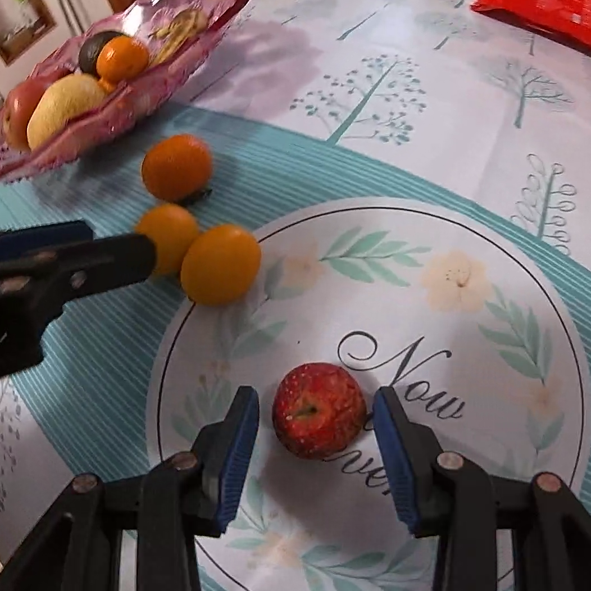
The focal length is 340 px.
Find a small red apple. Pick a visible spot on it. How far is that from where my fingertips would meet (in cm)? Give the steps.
Where the fingertips would meet: at (318, 400), depth ≈ 12.9 cm
Small red apple: at (318, 401), depth ≈ 10.5 cm
Ahead = object depth - fingertip depth = 10.5 - 12.9 = -2.4 cm
Right of the fingertips ≈ 0.0 cm
Down from the fingertips ≈ -0.6 cm
Distance = sqrt(ahead^2 + right^2 + down^2) = sqrt((-2.4)^2 + 0.0^2 + (-0.6)^2) = 2.5 cm
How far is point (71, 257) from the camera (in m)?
0.087
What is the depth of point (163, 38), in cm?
23.2
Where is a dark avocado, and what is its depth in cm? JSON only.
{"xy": [87, 67], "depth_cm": 20.5}
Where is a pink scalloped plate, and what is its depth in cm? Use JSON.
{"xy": [146, 95], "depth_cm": 14.8}
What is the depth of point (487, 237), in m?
0.152
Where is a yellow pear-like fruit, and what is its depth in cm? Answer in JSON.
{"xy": [72, 95], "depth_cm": 14.4}
